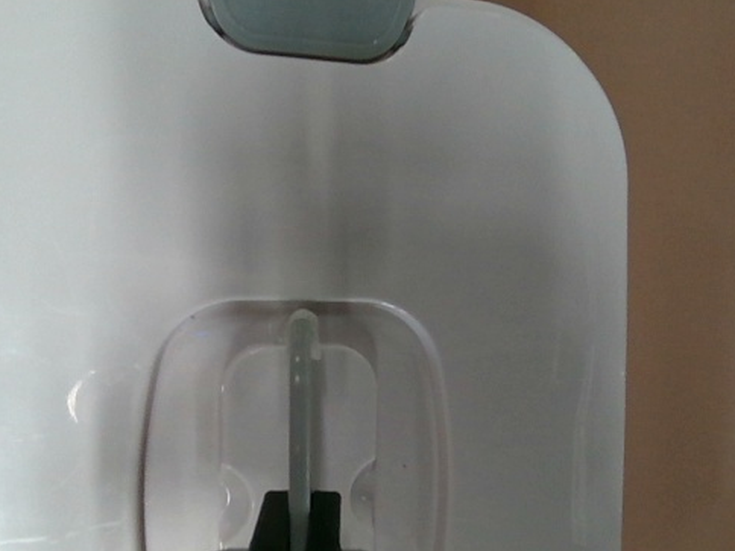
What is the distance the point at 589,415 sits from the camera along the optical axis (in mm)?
208

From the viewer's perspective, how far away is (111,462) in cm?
17.9

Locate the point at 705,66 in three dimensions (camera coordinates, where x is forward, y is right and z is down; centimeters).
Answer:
(40.9, 22.5, -13.9)

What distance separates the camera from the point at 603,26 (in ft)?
1.27

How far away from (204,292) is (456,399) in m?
0.09

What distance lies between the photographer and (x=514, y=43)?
0.695ft

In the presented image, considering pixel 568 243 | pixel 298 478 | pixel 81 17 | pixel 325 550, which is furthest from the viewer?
pixel 568 243

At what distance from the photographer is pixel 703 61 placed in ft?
1.34

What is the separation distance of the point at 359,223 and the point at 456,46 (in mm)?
70

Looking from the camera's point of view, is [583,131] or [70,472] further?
[583,131]

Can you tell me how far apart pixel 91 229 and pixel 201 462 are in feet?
0.27

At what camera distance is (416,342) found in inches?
8.10

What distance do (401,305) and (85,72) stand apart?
0.13m

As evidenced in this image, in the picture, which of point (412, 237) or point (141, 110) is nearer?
point (141, 110)

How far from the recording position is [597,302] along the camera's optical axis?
0.691ft

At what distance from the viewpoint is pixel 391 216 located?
20.5cm

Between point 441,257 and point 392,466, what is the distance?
74 millimetres

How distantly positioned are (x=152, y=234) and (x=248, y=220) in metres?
0.03

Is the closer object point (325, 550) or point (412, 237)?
point (325, 550)

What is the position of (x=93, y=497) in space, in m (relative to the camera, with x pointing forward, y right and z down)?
(0.175, -0.085, 0.069)

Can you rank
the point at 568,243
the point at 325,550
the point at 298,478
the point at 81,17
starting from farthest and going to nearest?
the point at 568,243 → the point at 81,17 → the point at 298,478 → the point at 325,550

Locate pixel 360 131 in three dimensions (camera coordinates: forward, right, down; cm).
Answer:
(20.3, -0.3, -4.9)

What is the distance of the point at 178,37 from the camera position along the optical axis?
7.47 inches
